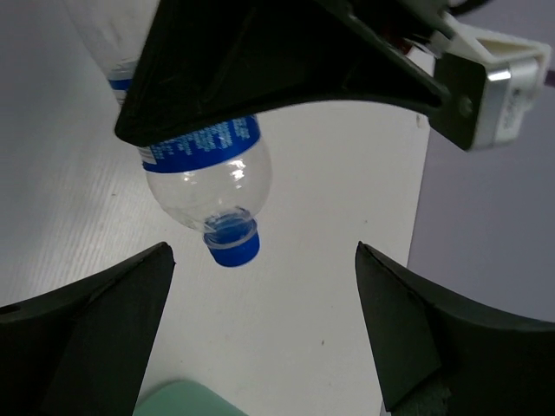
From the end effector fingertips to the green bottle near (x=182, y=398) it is 239 mm.
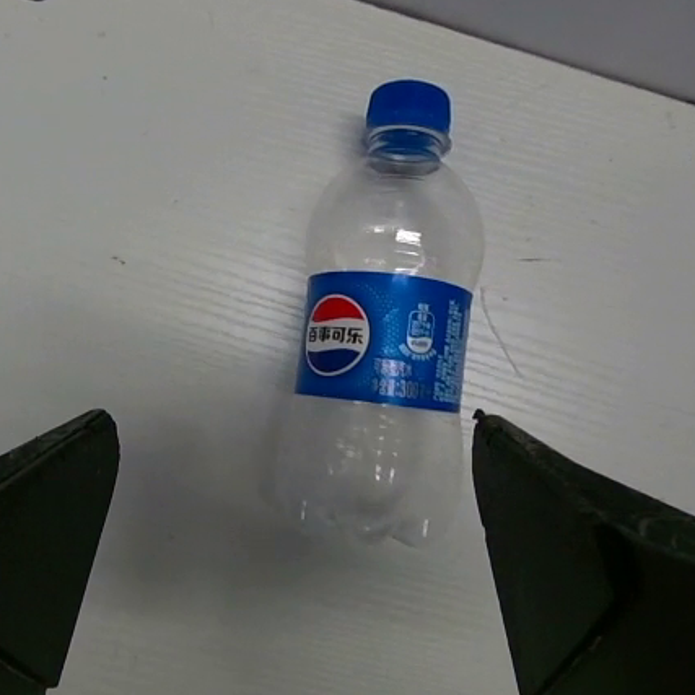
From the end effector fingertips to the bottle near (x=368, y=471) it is 57 mm.
